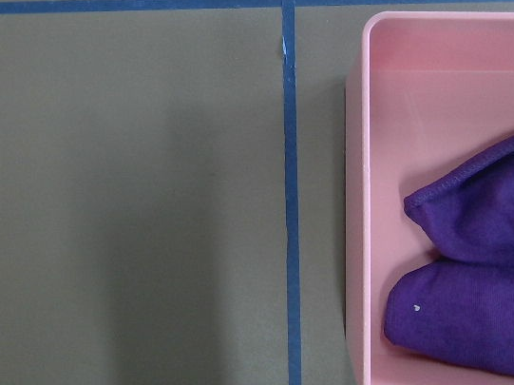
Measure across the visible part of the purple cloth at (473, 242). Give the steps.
Real span ≈ 15.0 cm
Opposite edges: (473, 157), (473, 366)
Apparent span = 366 - 157 = 209 px
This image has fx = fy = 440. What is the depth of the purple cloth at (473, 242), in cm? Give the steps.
Depth = focal length · real span / apparent span = 440 · 15.0 / 209 = 31.6 cm
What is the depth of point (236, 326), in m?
0.34
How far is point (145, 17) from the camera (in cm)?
35.3
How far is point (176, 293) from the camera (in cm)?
34.6
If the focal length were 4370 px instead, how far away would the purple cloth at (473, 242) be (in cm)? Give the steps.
Depth = focal length · real span / apparent span = 4370 · 15.0 / 209 = 313.6 cm
